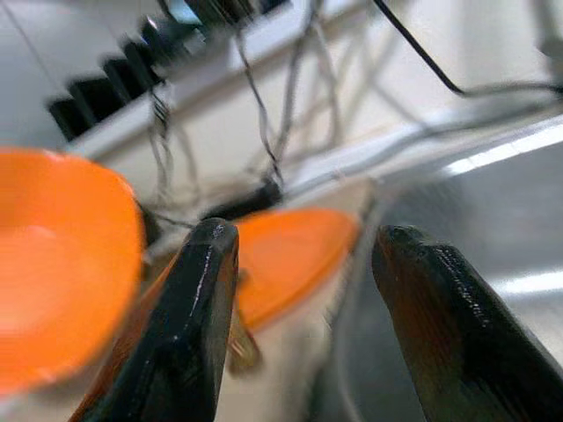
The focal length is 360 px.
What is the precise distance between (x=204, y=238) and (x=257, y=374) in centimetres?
15.7

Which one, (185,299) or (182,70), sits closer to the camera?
(185,299)

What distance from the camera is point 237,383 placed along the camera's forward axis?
211 mm

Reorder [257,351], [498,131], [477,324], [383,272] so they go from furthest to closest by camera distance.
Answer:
[498,131] → [257,351] → [383,272] → [477,324]

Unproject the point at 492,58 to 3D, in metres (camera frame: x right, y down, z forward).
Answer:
(0.253, -0.179, 0.421)

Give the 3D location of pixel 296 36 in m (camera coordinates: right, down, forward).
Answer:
(0.019, -0.223, 0.459)

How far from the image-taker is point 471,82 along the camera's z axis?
43.9cm

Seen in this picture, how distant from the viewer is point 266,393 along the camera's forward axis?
0.630 feet

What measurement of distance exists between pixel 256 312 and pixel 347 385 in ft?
0.299

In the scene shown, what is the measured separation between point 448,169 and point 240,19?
0.337 meters

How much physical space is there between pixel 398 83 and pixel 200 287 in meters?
0.471

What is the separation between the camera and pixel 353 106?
499 mm

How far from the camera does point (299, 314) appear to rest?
24.5cm

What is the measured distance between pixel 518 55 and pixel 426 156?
15.3cm

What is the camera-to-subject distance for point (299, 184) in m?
0.553

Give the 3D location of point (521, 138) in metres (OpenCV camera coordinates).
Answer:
(0.251, -0.072, 0.367)

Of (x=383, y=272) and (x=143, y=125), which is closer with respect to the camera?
(x=383, y=272)

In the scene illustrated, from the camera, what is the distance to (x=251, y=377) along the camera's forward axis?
0.210 m

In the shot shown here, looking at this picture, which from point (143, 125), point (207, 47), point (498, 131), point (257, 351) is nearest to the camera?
point (257, 351)

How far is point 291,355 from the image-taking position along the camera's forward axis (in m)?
0.210

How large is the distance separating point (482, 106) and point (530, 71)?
6.1 centimetres

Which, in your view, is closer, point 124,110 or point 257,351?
point 257,351

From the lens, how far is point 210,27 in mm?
465
